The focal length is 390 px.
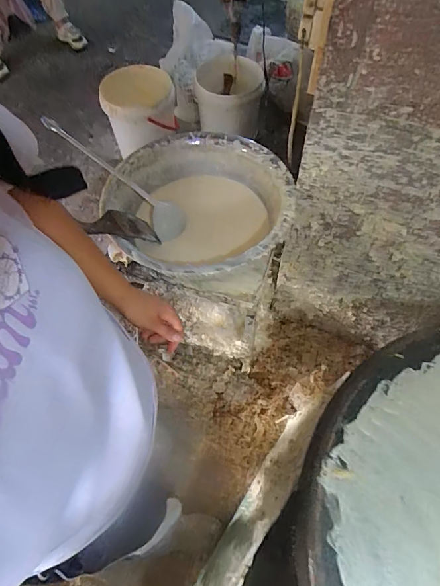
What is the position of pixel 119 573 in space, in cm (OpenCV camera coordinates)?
(-27.4, 76.9, 106.9)

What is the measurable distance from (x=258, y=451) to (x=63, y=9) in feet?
7.690

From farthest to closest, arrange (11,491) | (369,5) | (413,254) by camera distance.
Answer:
1. (413,254)
2. (369,5)
3. (11,491)

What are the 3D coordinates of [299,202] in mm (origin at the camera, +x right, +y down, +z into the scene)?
(181, -207, 895)

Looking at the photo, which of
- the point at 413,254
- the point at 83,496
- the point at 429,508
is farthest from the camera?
the point at 413,254

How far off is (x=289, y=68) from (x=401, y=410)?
64.07 inches

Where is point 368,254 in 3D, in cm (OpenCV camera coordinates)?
(35.0, -9.1, 92.0)

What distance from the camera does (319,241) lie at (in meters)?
0.963

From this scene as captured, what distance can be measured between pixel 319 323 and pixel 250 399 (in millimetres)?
329

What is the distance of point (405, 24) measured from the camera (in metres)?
0.544

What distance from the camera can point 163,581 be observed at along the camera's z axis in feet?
3.515

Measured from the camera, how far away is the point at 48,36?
6.849 feet

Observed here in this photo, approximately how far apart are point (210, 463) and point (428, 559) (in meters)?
0.811

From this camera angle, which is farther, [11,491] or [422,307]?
[422,307]

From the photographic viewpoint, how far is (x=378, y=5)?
54.1 centimetres

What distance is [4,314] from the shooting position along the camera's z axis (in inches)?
8.81

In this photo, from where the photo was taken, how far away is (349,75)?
62.8cm

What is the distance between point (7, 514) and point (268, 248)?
644 mm

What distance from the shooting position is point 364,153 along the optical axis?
723mm

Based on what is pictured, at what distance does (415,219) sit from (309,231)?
236mm

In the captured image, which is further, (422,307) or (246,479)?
(246,479)

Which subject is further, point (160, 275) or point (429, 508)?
point (160, 275)

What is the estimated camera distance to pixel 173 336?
0.572 meters
